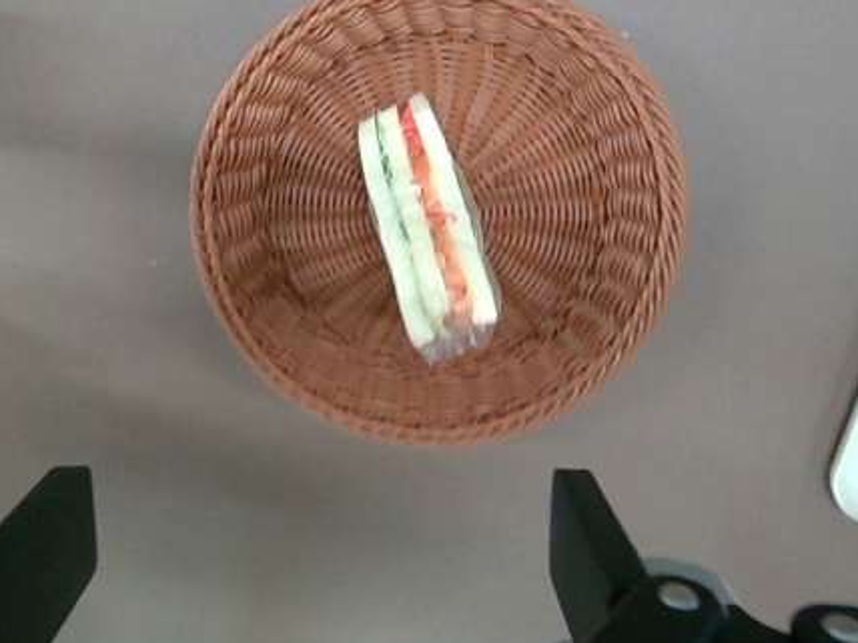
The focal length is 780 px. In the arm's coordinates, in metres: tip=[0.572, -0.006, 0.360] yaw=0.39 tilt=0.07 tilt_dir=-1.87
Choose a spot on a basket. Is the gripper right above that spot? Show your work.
Basket: at (552, 115)
Where the gripper would land: (381, 219)
Offset right in the picture ~ 0.103 m
Offset up in the picture ~ 0.052 m
Picture right, in the arm's axes = (cos(yaw), sin(yaw)) = (cos(0.39), sin(0.39)) = (0.925, 0.380)
Picture up, in the arm's axes = (-sin(yaw), cos(yaw)) = (-0.380, 0.925)
Move = offset right * picture right + offset up * picture up = 0.103 * (0.925, 0.380) + 0.052 * (-0.380, 0.925) = (0.076, 0.087) m
New position = tip + move = (0.572, -0.006) + (0.076, 0.087) = (0.648, 0.081) m
Length of the move = sqrt(0.076**2 + 0.087**2) = 0.116 m
Lined up (within 0.02 m)? 0.116 >= 0.02, so no
